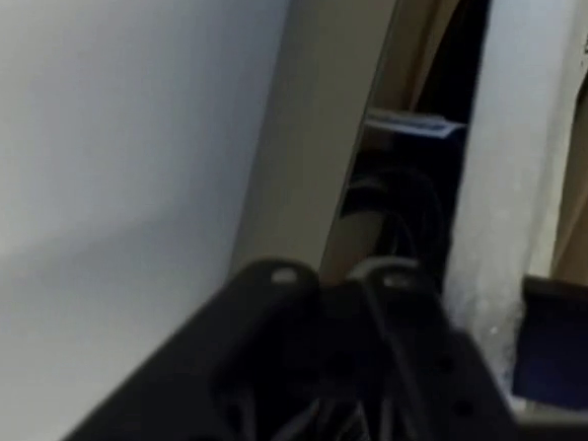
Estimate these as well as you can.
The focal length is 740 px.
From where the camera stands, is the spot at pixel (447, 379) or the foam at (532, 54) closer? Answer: The spot at pixel (447, 379).
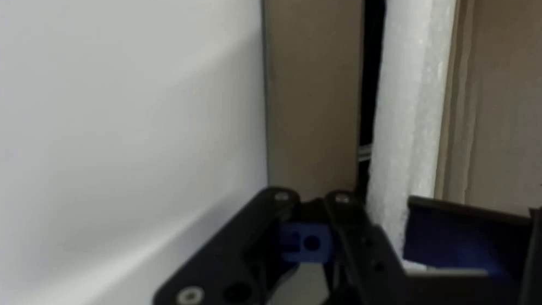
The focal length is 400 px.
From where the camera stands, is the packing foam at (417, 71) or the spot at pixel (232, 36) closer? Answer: The packing foam at (417, 71).
